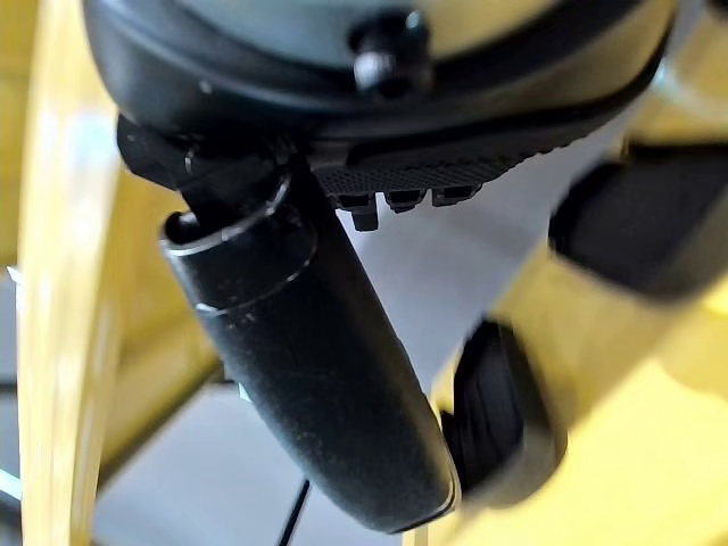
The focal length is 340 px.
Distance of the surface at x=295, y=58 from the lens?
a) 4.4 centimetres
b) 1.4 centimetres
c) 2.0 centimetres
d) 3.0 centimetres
a
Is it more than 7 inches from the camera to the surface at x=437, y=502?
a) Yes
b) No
b
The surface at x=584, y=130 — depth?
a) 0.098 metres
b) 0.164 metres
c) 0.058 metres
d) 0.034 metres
c
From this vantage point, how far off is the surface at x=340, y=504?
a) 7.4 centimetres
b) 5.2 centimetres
a
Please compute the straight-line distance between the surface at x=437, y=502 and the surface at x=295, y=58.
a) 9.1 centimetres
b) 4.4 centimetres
a
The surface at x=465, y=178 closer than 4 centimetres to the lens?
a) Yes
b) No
b
